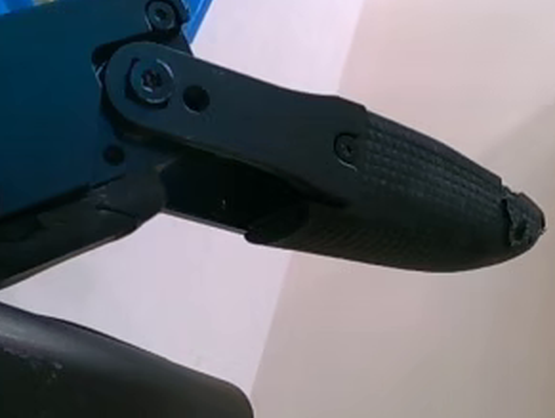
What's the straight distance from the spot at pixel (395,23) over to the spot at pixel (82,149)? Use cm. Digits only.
117
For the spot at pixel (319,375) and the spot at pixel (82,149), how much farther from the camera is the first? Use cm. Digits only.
89
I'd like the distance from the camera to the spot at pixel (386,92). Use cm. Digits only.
115
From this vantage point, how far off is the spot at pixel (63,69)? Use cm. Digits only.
9
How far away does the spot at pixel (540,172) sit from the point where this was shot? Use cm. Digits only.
104
